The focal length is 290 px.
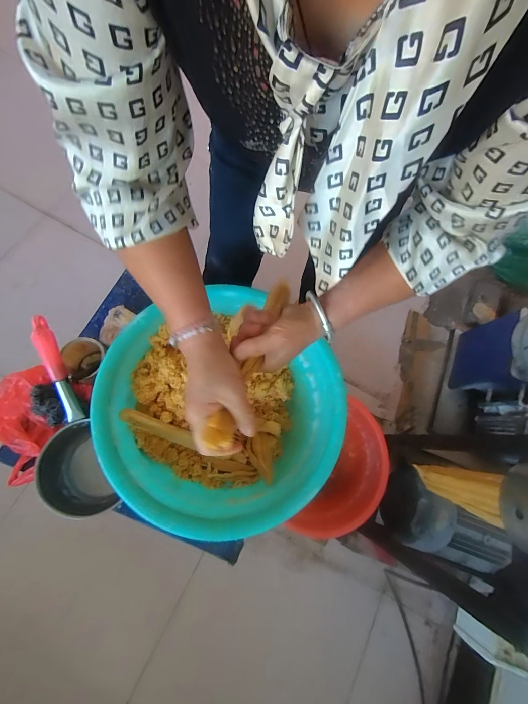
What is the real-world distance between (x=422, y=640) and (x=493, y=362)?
103.3 centimetres

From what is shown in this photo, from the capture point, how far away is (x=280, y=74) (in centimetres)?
16.0

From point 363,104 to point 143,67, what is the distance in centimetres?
15.6

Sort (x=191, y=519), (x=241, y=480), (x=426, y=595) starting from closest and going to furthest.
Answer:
1. (x=191, y=519)
2. (x=241, y=480)
3. (x=426, y=595)

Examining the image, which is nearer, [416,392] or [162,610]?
[162,610]

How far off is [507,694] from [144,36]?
1.61 meters

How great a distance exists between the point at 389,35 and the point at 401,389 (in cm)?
128.3

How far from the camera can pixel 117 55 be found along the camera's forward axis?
19.7 centimetres

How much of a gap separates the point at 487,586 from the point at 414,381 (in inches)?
29.02

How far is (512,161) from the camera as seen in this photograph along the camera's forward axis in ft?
0.73

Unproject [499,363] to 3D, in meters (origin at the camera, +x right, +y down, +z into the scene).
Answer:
(0.852, 0.041, 1.061)

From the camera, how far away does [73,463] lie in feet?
1.92

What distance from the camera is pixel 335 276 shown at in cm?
29.3

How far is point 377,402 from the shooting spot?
122.6 centimetres

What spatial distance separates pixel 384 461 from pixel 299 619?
641mm

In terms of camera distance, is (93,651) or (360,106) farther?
(93,651)

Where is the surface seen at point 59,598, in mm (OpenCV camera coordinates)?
(-687, 827, 984)

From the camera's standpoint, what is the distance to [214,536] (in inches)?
17.66

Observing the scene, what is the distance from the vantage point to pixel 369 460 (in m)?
1.01

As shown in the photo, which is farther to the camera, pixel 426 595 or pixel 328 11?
pixel 426 595

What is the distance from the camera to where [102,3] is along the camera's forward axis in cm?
17.4

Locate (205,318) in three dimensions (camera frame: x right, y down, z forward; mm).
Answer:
(-65, -38, 328)

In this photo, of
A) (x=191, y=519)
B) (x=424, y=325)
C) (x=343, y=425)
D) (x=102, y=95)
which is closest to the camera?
(x=102, y=95)
